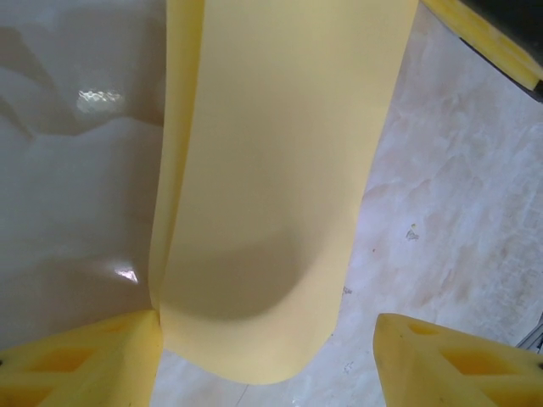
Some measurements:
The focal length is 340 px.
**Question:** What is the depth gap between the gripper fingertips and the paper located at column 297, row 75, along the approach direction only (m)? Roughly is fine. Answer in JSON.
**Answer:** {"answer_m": 0.04}

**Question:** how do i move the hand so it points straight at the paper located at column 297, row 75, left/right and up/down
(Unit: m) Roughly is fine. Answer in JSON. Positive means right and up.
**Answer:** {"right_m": 0.01, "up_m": 0.06}

